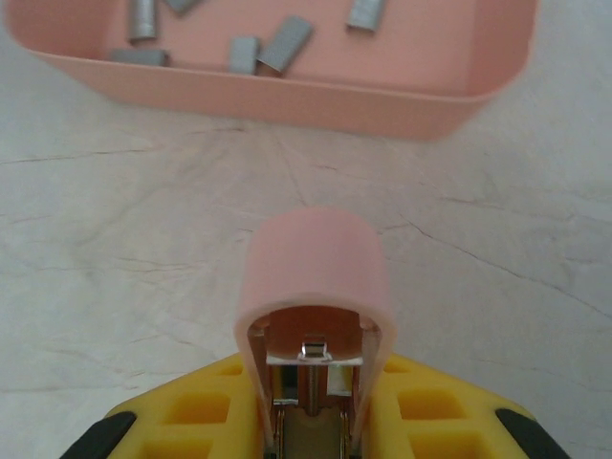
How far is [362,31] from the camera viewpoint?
0.541 ft

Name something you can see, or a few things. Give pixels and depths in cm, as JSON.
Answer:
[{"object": "pink stapler", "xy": [310, 264], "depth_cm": 4.7}]

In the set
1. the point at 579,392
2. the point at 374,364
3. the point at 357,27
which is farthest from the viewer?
the point at 357,27

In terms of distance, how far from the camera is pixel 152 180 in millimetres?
163

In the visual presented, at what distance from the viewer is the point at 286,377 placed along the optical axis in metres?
0.065

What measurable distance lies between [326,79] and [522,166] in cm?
8.8

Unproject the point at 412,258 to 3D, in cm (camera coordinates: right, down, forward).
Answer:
(4.3, 1.1, 14.7)

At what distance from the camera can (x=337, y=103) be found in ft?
0.426

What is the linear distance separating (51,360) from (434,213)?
167 millimetres

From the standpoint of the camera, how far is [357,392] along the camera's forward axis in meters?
0.069

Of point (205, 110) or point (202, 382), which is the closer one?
point (202, 382)

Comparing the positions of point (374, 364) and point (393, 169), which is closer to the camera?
point (374, 364)

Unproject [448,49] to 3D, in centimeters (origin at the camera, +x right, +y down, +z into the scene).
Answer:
(6.3, -7.8, 16.0)

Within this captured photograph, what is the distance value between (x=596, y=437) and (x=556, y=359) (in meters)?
0.027

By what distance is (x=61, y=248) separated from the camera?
16.1cm

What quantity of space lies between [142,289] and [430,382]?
12.2 centimetres

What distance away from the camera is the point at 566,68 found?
0.155m

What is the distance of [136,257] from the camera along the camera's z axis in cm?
15.7
